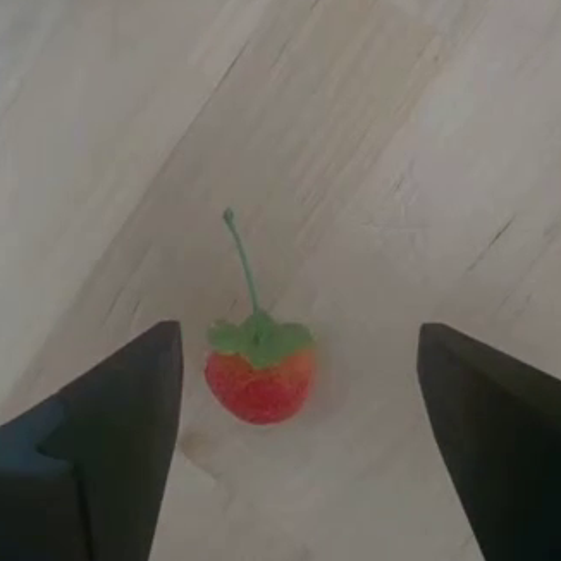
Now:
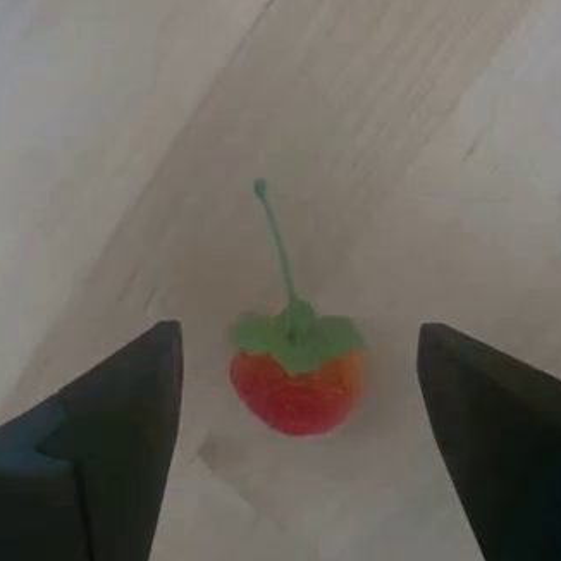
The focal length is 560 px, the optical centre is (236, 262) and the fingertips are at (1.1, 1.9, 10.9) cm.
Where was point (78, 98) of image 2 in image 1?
[68, 141]
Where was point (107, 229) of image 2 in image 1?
[95, 252]
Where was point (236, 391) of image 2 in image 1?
[210, 387]
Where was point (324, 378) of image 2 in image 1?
[283, 373]
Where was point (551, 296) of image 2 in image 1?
[463, 302]
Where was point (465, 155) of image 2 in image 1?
[392, 191]
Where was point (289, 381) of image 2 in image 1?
[255, 376]
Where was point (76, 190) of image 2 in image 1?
[67, 220]
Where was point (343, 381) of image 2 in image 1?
[299, 375]
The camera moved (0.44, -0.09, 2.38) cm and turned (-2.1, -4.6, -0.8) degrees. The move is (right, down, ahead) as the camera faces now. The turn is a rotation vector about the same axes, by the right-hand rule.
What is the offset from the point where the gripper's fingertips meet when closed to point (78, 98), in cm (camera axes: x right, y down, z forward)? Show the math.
In image 1: (68, 141)
Lens distortion: small
Without the rotation = (68, 141) rotated by (2.1, 4.6, 0.8) degrees = (117, 120)
Parallax in x = 117 - 78 = 39 px
Pixels from centre = 117 - 236 = -119 px
Depth = (focal length * move right - pixels from centre * move ahead) / parallax = (560 * 0.44 - (-119) * 2.38) / 39 = (246.4 - (-283.22)) / 39 = 529.62 / 39 = 13.6 cm
Right of the camera = (x - centre x) * depth / focal length = (78 - 236) * 13.6 / 560 = -3.8 cm
Down from the camera = (y - centre y) * depth / focal length = (98 - 262) * 13.6 / 560 = -4.0 cm
Offset = (right, down, depth) - fingertips = (-3.8, -4.0, 13.6) - (1.1, 1.9, 10.9) = (-4.9, -5.9, 2.7) cm
Would the fingertips close on that exact spot? no
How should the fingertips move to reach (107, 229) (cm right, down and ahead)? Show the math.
In image 1: (95, 252)
Lens distortion: small
Without the rotation = (95, 252) rotated by (2.1, 4.6, 0.8) degrees = (142, 230)
Parallax in x = 142 - 107 = 35 px
Pixels from centre = 142 - 236 = -94 px
Depth = (focal length * move right - pixels from centre * move ahead) / parallax = (560 * 0.44 - (-94) * 2.38) / 35 = (246.4 - (-223.72)) / 35 = 470.12 / 35 = 13.4 cm
Right of the camera = (x - centre x) * depth / focal length = (107 - 236) * 13.4 / 560 = -3.1 cm
Down from the camera = (y - centre y) * depth / focal length = (229 - 262) * 13.4 / 560 = -0.8 cm
Offset = (right, down, depth) - fingertips = (-3.1, -0.8, 13.4) - (1.1, 1.9, 10.9) = (-4.2, -2.7, 2.5) cm
Would the fingertips close on that exact spot? no
